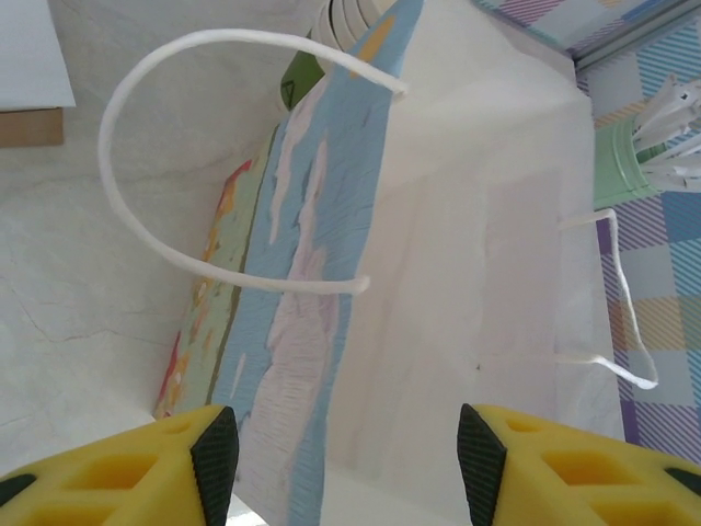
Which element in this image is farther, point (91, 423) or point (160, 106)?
point (160, 106)

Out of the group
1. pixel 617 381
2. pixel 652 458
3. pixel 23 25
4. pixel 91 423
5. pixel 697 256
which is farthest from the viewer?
pixel 617 381

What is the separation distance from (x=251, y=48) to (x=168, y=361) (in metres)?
0.307

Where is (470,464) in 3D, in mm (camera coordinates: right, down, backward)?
(26, 40, -86)

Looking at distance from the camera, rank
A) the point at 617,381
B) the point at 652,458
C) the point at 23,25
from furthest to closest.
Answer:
the point at 617,381 > the point at 23,25 > the point at 652,458

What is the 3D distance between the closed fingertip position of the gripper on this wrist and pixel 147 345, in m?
0.286

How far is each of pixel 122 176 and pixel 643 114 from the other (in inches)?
22.02

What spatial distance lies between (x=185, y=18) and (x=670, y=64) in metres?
0.783

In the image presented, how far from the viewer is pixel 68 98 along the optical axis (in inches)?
10.71

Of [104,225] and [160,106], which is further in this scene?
[160,106]

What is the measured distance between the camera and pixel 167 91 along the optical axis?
37.2 cm

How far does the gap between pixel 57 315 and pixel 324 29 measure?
0.289m

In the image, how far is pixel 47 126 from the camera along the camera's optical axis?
11.37 inches

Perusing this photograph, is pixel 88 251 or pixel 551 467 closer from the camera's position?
pixel 551 467

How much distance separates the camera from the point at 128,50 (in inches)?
14.16

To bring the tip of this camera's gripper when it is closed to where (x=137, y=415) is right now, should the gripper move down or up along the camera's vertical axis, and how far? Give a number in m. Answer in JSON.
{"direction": "down", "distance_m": 0.079}

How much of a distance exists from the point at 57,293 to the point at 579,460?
1.117ft

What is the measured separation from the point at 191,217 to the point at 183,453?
0.324 m

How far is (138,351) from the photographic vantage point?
1.078 ft

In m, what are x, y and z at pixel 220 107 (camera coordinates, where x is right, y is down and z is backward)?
(-0.115, -0.145, -0.397)

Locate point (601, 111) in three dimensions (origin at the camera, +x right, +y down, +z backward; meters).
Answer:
(0.492, -0.292, -0.813)

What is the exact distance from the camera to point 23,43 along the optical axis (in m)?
0.265

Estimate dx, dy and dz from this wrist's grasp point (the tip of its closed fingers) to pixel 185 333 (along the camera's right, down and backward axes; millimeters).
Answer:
(-119, 17, -227)

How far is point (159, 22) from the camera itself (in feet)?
1.239

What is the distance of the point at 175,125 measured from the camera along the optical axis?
14.64 inches

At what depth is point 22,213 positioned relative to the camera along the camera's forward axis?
0.303 m

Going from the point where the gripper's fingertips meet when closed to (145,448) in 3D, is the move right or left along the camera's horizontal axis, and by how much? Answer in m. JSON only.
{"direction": "left", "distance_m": 0.033}
